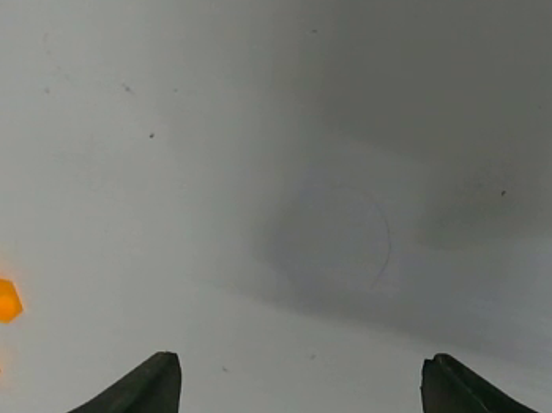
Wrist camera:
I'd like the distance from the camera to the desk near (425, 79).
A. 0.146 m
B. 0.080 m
A. 0.146 m
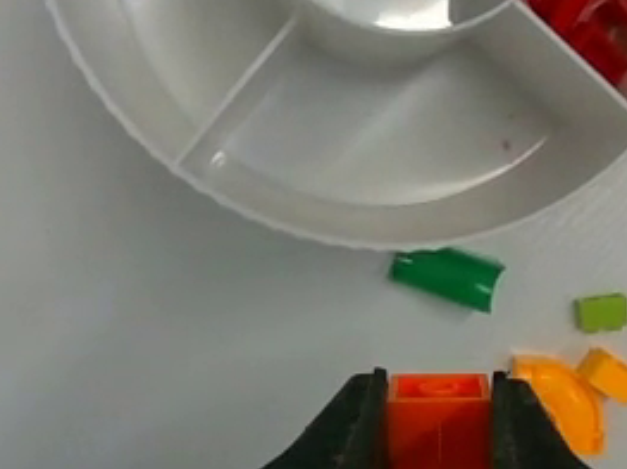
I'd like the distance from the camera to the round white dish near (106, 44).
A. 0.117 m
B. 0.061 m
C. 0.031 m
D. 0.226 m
D. 0.226 m
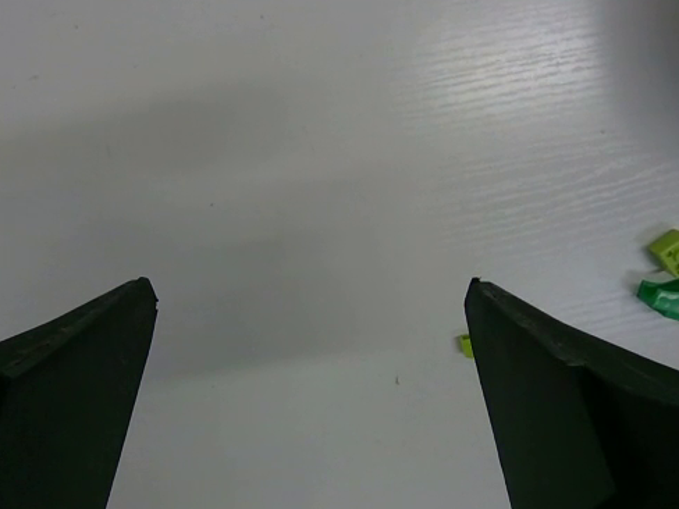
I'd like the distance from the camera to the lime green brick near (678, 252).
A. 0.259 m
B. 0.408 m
A. 0.259 m
